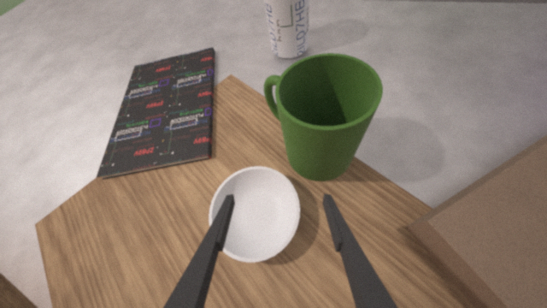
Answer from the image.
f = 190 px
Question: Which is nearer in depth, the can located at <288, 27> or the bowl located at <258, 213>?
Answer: The bowl.

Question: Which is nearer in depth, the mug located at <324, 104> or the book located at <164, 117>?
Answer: The mug.

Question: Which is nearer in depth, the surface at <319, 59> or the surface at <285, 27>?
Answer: The surface at <319, 59>.

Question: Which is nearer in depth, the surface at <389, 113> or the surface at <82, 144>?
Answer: The surface at <389, 113>.

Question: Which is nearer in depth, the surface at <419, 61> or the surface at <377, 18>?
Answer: The surface at <419, 61>.

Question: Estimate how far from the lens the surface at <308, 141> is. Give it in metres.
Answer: ~0.150 metres.

